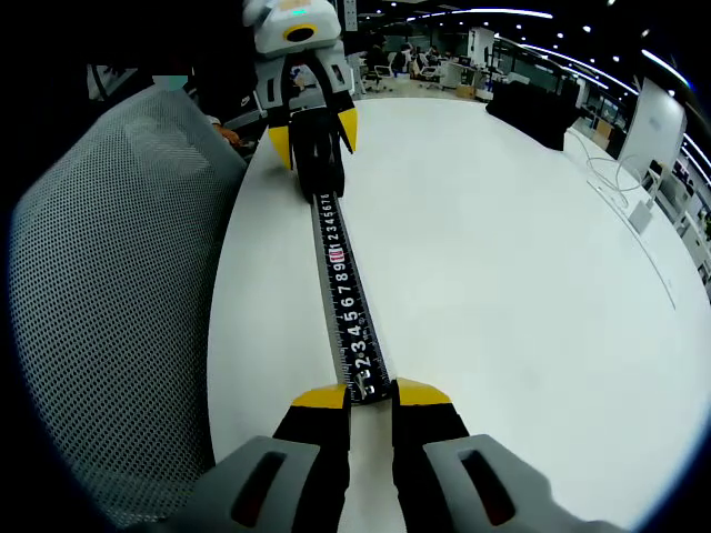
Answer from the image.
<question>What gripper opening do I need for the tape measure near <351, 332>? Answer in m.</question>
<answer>0.027</answer>
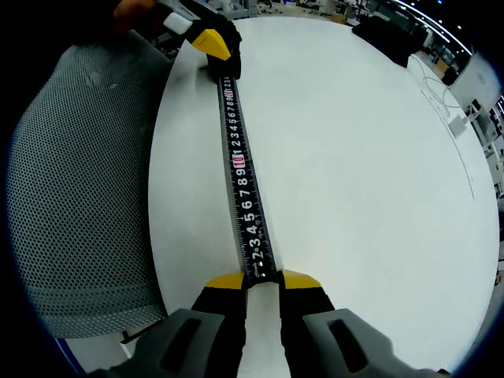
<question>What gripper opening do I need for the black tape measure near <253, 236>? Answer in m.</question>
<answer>0.024</answer>
